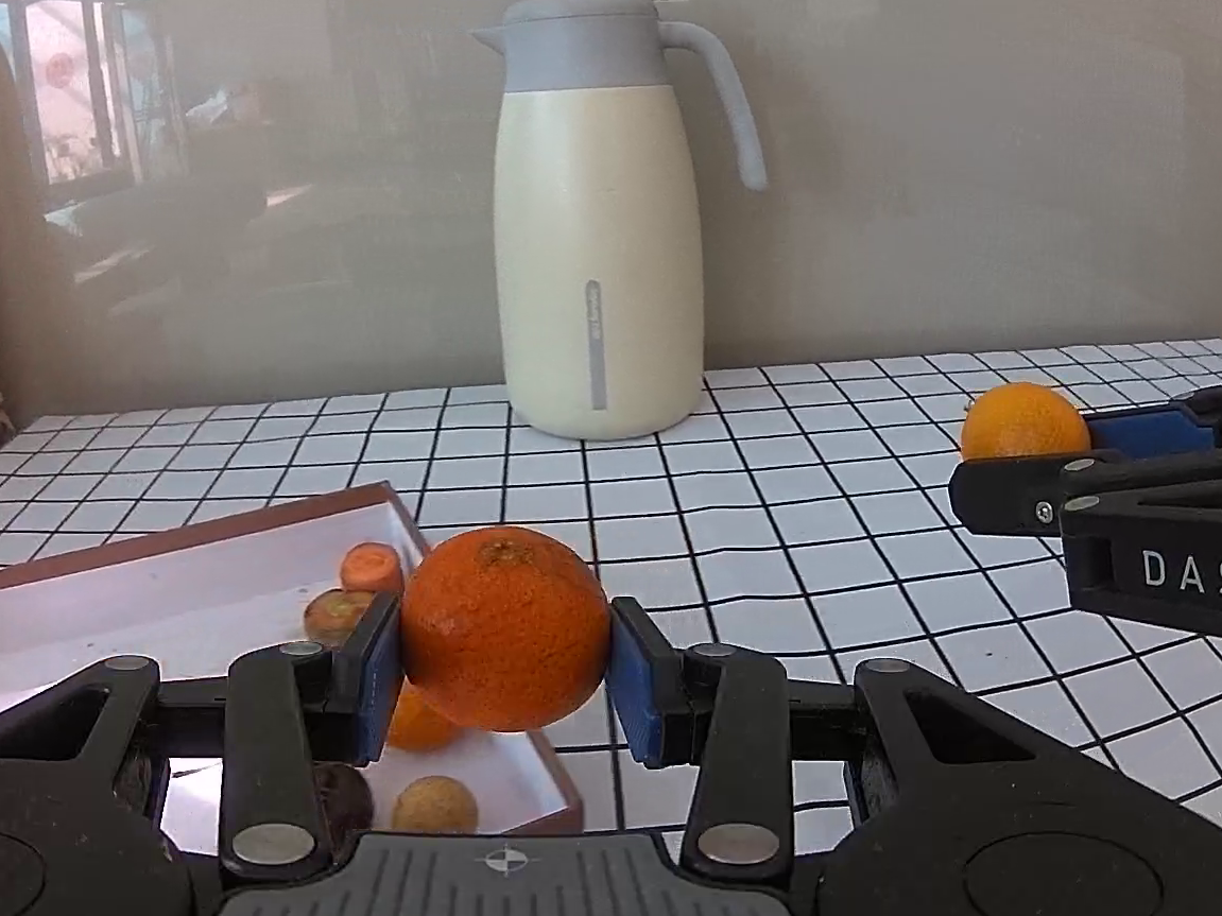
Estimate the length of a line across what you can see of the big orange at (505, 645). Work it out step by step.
Actual span ≈ 3.7 cm
Endpoints: (505, 526), (505, 730)
Span in the image = 730 − 526 = 204 px
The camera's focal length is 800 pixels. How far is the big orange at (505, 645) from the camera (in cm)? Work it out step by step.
Distance = focal length × actual span / span in the image = 800 × 3.7 / 204 = 14.5 cm
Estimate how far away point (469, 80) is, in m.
0.540
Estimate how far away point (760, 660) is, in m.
0.098
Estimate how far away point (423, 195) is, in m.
0.576
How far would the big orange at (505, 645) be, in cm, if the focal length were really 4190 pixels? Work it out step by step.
Distance = focal length × actual span / span in the image = 4190 × 3.7 / 204 = 76.0 cm
